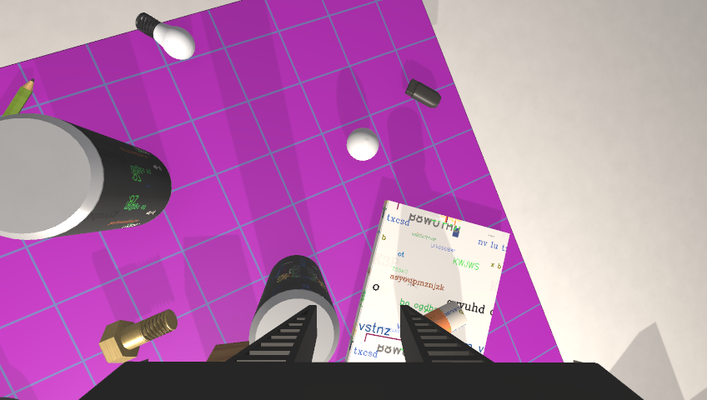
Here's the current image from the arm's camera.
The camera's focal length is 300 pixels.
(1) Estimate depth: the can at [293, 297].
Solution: 0.17 metres.
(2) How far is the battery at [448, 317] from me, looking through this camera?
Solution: 0.30 metres.
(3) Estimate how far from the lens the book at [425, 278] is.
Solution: 0.32 metres.
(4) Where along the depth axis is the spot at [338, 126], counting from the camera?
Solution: 0.32 metres.
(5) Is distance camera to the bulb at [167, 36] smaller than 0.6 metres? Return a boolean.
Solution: True
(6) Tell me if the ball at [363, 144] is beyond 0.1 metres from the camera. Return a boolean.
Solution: True
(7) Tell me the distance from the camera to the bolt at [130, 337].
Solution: 0.25 metres.
